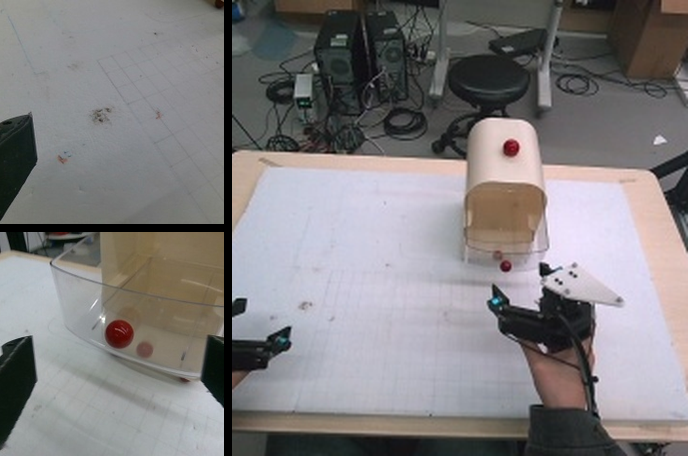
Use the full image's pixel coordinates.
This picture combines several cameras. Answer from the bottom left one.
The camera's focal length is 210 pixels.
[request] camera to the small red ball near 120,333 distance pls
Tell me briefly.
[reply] About 12cm.
